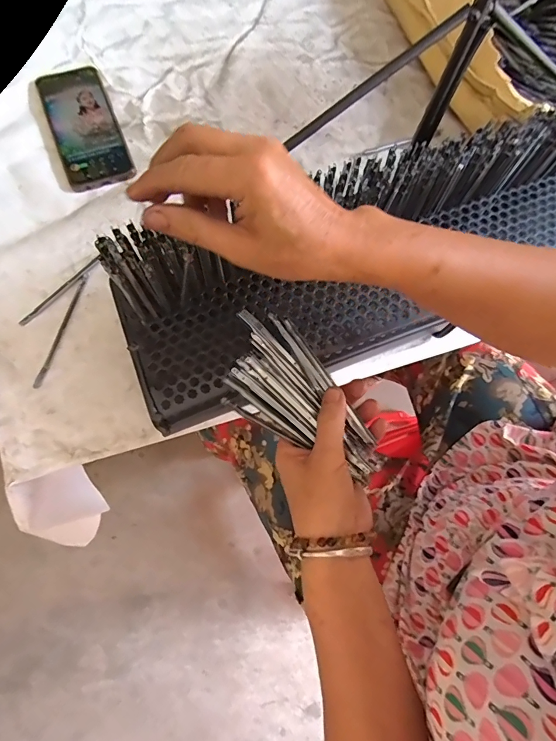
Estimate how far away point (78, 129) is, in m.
0.476
